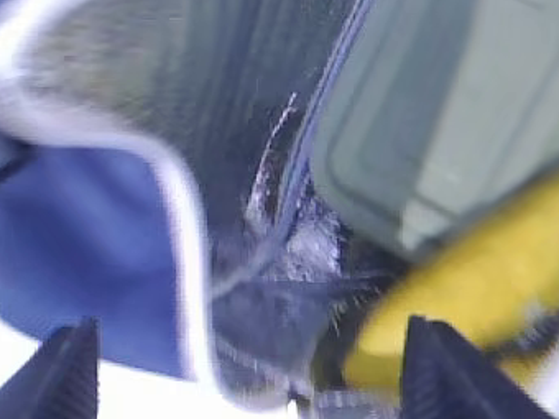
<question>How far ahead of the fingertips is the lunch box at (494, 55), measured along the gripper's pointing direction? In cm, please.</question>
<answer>19.3cm</answer>
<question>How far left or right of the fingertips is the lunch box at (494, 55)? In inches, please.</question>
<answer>right by 3.8in</answer>
